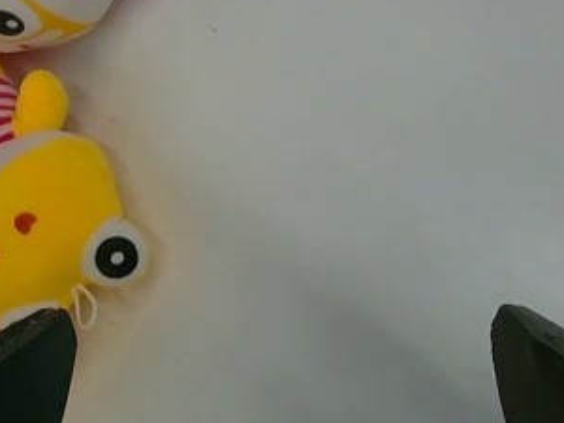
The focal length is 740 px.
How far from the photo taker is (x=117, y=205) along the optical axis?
41.7 centimetres

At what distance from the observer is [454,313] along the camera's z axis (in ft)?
1.202

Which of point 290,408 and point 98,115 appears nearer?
point 290,408

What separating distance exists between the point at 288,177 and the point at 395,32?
98 mm

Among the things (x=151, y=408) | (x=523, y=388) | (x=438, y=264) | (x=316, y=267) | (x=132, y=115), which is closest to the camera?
(x=523, y=388)

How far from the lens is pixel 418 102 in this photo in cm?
38.9

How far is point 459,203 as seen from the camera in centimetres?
37.3

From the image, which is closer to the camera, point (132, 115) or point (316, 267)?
point (316, 267)

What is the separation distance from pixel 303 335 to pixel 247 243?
62mm

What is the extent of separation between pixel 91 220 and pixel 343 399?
165 millimetres

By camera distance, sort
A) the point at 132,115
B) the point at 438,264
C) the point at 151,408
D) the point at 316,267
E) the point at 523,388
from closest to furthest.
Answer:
the point at 523,388, the point at 438,264, the point at 316,267, the point at 151,408, the point at 132,115

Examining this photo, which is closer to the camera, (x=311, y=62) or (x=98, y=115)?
(x=311, y=62)

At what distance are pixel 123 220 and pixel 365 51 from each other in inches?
6.45

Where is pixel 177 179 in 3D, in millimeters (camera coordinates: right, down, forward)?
(-63, -19, 441)

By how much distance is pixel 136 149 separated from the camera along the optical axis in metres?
0.456

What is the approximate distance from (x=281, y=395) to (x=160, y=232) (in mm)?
122

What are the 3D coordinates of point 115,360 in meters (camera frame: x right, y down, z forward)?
(-0.101, 0.090, 0.441)

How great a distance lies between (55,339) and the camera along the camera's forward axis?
0.137m

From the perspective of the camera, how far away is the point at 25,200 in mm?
385

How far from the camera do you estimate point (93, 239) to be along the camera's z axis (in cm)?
39.5

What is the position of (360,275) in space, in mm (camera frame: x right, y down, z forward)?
(41, 34, 388)

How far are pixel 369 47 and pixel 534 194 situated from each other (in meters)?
0.120

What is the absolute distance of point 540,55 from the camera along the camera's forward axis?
1.208 ft
